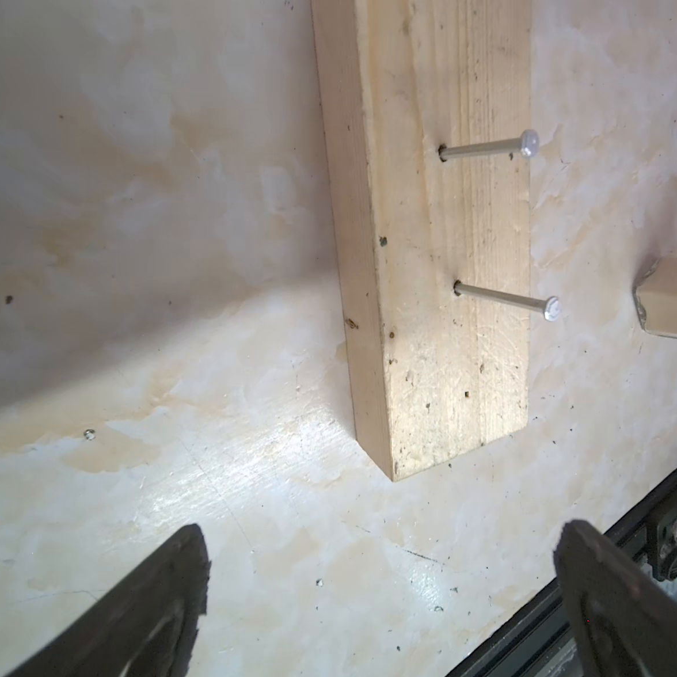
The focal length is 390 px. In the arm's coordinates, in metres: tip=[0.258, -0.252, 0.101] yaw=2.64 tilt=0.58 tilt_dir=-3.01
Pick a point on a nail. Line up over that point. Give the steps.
Nail: at (541, 305)
Spot straight below the gripper: (285, 424)
Offset right in the image ≈ 0.058 m
Offset up in the image ≈ 0.054 m
Image right, in the arm's axes = (cos(yaw), sin(yaw)) = (cos(2.64), sin(2.64)) = (-0.877, 0.481)
Image up, in the arm's axes = (-sin(yaw), cos(yaw)) = (-0.481, -0.877)
Move = offset right × image right + offset up × image up = 0.058 × (-0.877, 0.481) + 0.054 × (-0.481, -0.877) = (-0.077, -0.019) m
New position = tip + move = (0.258, -0.252) + (-0.077, -0.019) = (0.181, -0.271) m
Length of the move = √((-0.077)² + (-0.019)²) = 0.079 m
Already lined up (within 0.02 m)? 0.079 ≥ 0.02, so no
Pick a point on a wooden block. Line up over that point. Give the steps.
Wooden block: at (426, 68)
Spot straight below the gripper: (285, 424)
Offset right in the image ≈ 0.043 m
Offset up in the image ≈ 0.131 m
Image right, in the arm's axes = (cos(yaw), sin(yaw)) = (cos(2.64), sin(2.64)) = (-0.877, 0.481)
Image up, in the arm's axes = (-sin(yaw), cos(yaw)) = (-0.481, -0.877)
Move = offset right × image right + offset up × image up = 0.043 × (-0.877, 0.481) + 0.131 × (-0.481, -0.877) = (-0.101, -0.094) m
New position = tip + move = (0.258, -0.252) + (-0.101, -0.094) = (0.157, -0.346) m
Length of the move = √((-0.101)² + (-0.094)²) = 0.138 m
Already lined up (within 0.02 m)? 0.138 ≥ 0.02, so no
